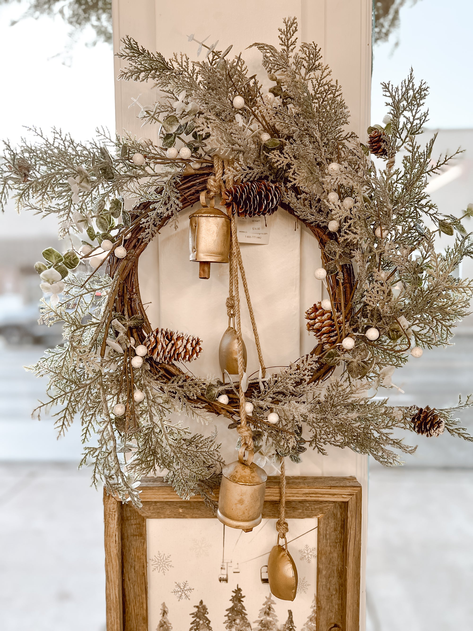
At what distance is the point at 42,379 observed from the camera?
128 cm

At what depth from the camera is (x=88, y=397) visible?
0.72 meters

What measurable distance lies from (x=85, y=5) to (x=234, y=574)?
1.38 meters

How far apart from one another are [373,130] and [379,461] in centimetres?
59

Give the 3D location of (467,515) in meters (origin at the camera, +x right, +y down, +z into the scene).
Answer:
(0.71, 0.61, 1.27)

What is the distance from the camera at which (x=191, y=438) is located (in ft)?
2.54

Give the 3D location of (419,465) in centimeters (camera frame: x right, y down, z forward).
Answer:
(54, 44, 122)

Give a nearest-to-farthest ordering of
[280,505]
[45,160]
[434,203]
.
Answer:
[45,160]
[280,505]
[434,203]

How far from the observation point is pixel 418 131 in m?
0.70

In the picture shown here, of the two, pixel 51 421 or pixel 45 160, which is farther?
pixel 51 421

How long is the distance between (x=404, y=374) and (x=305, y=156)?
69cm

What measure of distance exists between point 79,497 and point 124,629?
2.44 feet

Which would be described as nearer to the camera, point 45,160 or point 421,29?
point 45,160

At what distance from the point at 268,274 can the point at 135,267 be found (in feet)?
0.89

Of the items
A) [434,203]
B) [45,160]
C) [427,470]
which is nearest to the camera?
[45,160]

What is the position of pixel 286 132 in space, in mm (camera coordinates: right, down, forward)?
(87, -319, 718)

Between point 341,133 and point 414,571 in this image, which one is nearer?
point 341,133

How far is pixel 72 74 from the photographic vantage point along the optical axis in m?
1.05

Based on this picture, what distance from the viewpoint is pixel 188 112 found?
0.73 meters

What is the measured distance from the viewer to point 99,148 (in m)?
0.71

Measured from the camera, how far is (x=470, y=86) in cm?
105

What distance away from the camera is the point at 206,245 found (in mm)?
703

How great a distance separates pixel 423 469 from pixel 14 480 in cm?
134
